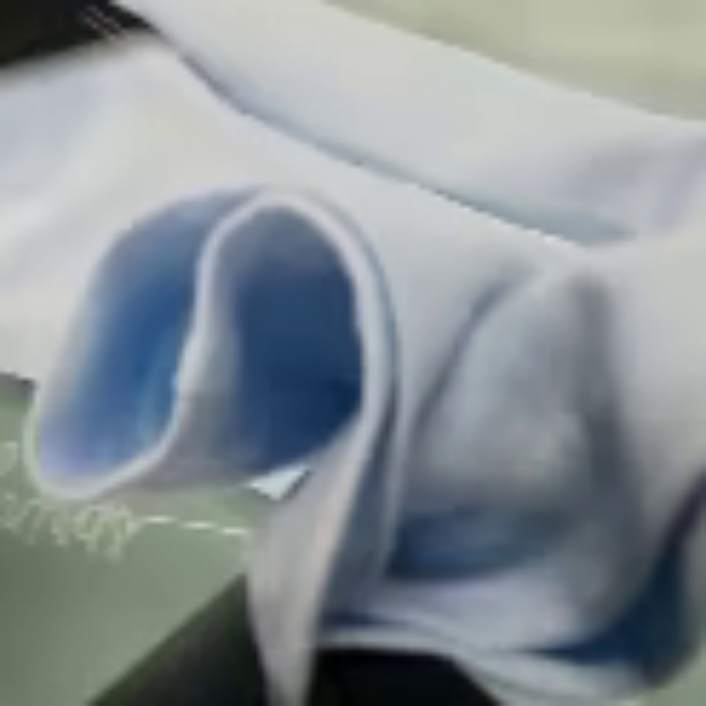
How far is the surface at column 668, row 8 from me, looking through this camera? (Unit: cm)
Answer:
40.7 centimeters.
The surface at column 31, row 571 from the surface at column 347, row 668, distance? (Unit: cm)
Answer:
40.9 centimeters.
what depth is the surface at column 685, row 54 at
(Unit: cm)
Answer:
40.4 centimeters.
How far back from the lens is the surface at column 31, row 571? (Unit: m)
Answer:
0.540 meters.
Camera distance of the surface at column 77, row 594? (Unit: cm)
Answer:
52.3 centimeters.
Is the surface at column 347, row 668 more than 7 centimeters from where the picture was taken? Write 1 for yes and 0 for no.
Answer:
1
